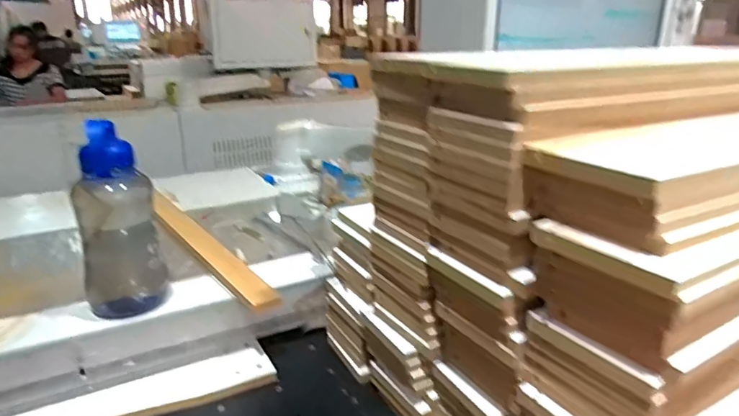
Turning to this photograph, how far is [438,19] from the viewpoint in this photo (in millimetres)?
1063

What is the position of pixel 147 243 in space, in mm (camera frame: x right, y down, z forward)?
(-320, 51, 750)

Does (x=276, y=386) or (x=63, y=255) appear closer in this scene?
(x=276, y=386)

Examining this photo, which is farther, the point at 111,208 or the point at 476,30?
the point at 476,30

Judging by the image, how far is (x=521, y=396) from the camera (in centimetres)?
49.4

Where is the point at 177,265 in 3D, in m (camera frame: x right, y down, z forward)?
(-0.330, 0.100, 0.896)

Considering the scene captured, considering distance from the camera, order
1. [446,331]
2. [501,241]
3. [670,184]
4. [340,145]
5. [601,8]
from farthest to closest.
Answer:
[340,145], [601,8], [446,331], [501,241], [670,184]

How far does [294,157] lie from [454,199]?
899 millimetres

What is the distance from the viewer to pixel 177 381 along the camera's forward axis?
0.76 meters

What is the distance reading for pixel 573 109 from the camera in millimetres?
473

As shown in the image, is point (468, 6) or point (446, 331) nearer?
point (446, 331)

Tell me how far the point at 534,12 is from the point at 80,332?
3.143 feet

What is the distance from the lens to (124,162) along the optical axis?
2.342 ft

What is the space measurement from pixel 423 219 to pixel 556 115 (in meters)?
0.18

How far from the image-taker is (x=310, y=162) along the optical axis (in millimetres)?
1404

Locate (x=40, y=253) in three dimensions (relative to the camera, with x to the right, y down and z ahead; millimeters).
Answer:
(-696, 97, 1105)

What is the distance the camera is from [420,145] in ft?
1.80

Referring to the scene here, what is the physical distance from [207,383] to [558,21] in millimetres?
936

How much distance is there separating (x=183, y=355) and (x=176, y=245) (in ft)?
0.62

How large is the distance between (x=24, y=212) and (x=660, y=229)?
1382 mm

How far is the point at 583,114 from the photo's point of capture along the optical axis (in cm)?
48.3

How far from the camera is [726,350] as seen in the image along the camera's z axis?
16.07 inches

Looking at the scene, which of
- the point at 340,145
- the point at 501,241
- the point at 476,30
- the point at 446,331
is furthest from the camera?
the point at 340,145
